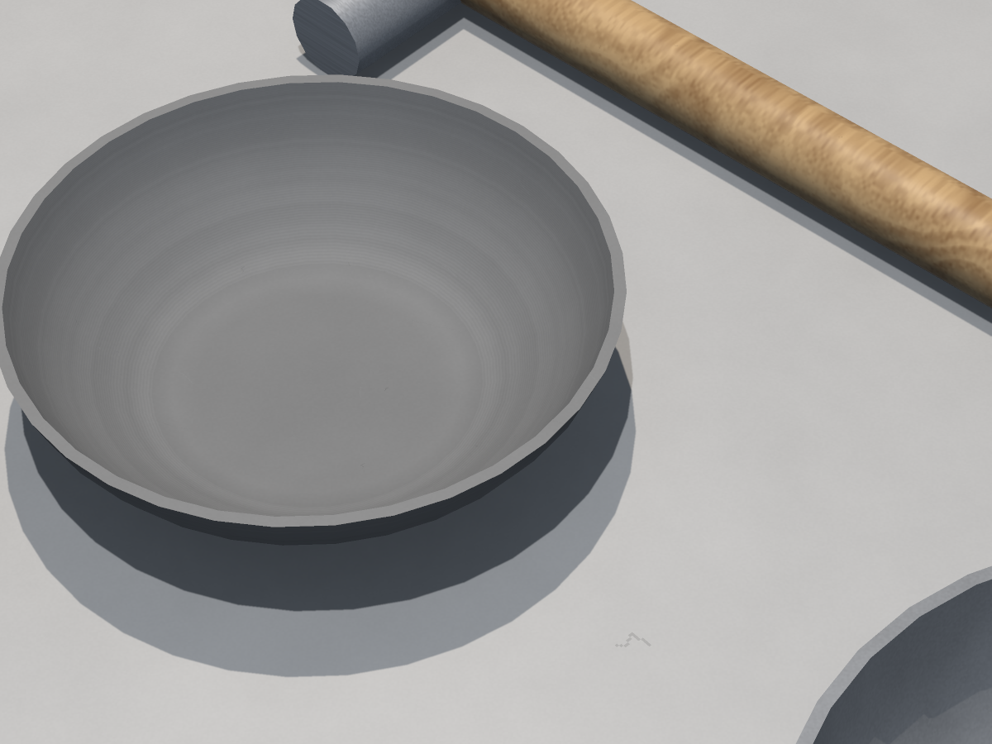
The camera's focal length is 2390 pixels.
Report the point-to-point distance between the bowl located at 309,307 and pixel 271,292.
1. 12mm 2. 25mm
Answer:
1. 12mm
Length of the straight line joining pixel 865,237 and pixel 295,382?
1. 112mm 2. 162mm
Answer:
2. 162mm
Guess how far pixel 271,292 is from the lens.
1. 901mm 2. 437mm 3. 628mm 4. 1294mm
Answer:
3. 628mm
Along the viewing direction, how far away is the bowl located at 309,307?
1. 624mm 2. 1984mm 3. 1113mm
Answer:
1. 624mm
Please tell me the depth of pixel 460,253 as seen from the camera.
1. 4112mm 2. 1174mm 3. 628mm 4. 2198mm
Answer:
3. 628mm
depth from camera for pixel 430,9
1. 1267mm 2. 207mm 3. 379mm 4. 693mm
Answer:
4. 693mm
